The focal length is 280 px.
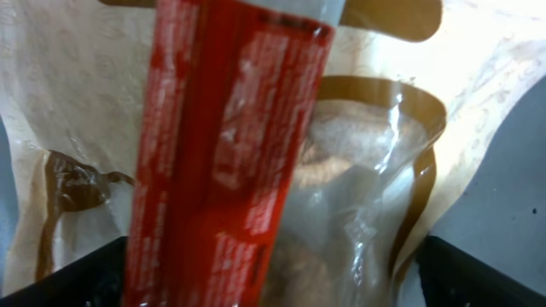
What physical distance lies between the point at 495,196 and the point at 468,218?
0.44 inches

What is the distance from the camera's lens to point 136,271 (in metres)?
0.07

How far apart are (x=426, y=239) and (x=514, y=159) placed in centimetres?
3.8

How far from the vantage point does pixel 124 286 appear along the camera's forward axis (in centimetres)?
7.8

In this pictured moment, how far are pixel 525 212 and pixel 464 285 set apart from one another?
4.5 cm

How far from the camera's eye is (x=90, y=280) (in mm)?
71

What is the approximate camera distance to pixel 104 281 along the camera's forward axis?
0.251 ft

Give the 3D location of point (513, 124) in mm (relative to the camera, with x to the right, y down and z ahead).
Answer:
(75, -9, 86)

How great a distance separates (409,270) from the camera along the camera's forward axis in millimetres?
94

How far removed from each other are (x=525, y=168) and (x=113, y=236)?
0.463 ft

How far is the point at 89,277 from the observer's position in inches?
2.77

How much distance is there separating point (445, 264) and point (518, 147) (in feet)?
0.15

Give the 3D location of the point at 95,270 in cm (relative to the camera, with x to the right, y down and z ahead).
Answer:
(-4.7, 3.1, 7.3)

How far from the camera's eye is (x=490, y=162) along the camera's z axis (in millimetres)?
89

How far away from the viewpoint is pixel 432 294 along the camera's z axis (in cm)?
8.5

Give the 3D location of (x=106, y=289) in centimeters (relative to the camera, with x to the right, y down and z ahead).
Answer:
(-4.8, 3.8, 7.8)

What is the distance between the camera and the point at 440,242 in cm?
8.5
